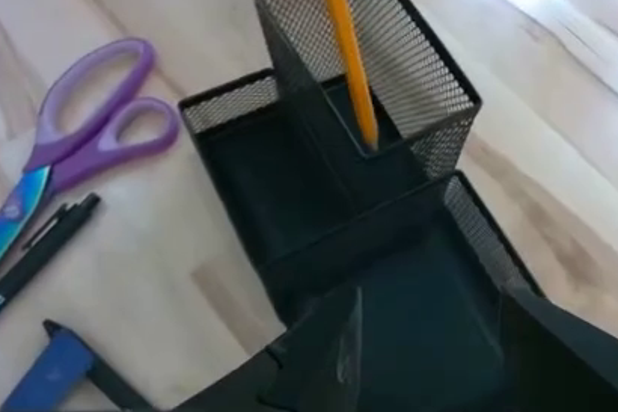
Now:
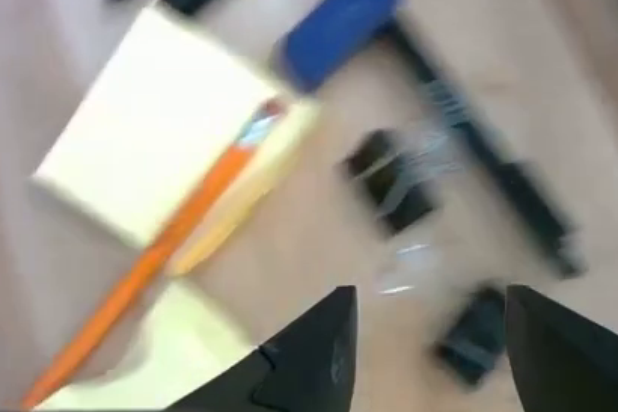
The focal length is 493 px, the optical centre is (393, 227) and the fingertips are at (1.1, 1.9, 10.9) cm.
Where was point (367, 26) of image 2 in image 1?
[78, 369]
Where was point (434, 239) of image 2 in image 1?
out of view
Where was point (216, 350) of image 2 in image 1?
out of view
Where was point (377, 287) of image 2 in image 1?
out of view
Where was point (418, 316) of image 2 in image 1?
out of view
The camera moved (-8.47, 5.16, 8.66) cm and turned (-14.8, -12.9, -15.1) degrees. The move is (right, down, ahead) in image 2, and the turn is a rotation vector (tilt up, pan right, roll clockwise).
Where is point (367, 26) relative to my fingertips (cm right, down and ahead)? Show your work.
In image 1: (78, 369)
Lens distortion: small
Without the rotation = (78, 369) rotated by (14.8, 12.9, 15.1) degrees = (214, 169)
Disparity in x = 214 - 367 = -153 px
Pixels from centre = 214 - 393 = -179 px
Depth = (focal length × move right - pixels from centre × move ahead) / disparity = (493 × (-8.47) - (-179) × 8.66) / (-153) = (-4175.71 - (-1550.14)) / (-153) = -2625.57 / (-153) = 17.2 cm
Right of the camera = (x - centre x) × depth / focal length = (367 - 393) × 17.2 / 493 = -0.9 cm
Down from the camera = (y - centre y) × depth / focal length = (26 - 227) × 17.2 / 493 = -7.0 cm
Offset = (right, down, depth) - fingertips = (-0.9, -7.0, 17.2) - (1.1, 1.9, 10.9) = (-2.0, -8.9, 6.3) cm
Is that point where the fingertips would close? no
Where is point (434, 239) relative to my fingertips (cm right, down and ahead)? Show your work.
In image 1: out of view, so can't triangulate
Depth ≈ 17.1 cm
Right of the camera = (x - centre x) × depth / focal length = (434 - 393) × 17.1 / 493 = 1.4 cm
Down from the camera = (y - centre y) × depth / focal length = (239 - 227) × 17.1 / 493 = 0.4 cm
Offset = (right, down, depth) - fingertips = (1.4, 0.4, 17.1) - (1.1, 1.9, 10.9) = (0.3, -1.5, 6.2) cm
Is that point where the fingertips would close? no
